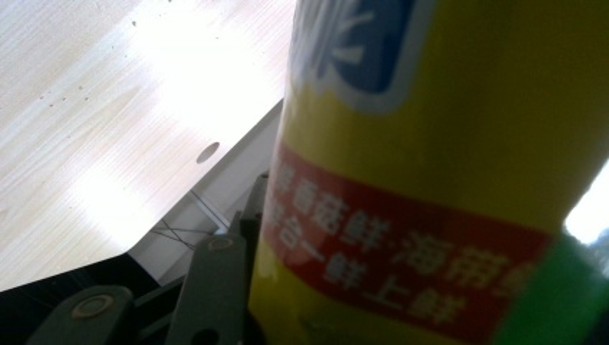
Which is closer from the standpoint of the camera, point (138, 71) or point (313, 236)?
point (313, 236)

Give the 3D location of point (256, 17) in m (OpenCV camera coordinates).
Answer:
(-0.050, -0.161, 0.325)

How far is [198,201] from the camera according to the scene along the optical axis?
4.022 ft

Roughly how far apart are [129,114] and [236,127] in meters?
0.25

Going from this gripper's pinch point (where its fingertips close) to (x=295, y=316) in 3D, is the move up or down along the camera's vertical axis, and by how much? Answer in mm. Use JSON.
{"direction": "down", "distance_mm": 20}

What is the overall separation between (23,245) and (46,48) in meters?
0.25

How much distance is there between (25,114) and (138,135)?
12.6cm

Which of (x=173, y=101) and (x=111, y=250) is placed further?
(x=111, y=250)

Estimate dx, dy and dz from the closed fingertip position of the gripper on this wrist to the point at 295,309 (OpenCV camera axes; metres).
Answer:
(-0.010, 0.019, -0.055)

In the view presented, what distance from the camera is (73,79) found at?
213 mm

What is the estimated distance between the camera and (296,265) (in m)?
0.06

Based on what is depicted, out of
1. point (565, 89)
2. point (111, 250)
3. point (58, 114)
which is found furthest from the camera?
point (111, 250)

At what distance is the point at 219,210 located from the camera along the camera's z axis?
1241mm

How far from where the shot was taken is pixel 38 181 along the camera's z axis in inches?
10.47

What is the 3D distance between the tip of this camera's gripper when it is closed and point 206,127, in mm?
369

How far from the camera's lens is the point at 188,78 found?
12.53 inches

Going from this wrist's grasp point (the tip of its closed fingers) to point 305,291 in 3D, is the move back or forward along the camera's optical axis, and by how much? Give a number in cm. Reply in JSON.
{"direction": "back", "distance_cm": 5.6}

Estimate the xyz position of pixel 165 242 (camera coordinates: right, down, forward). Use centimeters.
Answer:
(-53.4, 27.0, 120.4)

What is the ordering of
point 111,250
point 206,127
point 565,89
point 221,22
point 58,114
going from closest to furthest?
1. point 565,89
2. point 58,114
3. point 221,22
4. point 206,127
5. point 111,250

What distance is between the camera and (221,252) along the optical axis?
0.08 m

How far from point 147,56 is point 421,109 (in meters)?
0.26

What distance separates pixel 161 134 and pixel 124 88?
0.11 m

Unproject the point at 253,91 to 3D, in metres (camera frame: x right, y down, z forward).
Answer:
(-0.076, -0.122, 0.471)

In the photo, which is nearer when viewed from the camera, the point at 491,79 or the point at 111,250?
the point at 491,79

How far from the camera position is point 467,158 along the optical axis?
45mm

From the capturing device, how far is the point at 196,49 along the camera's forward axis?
290 mm

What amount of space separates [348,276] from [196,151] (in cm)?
47.2
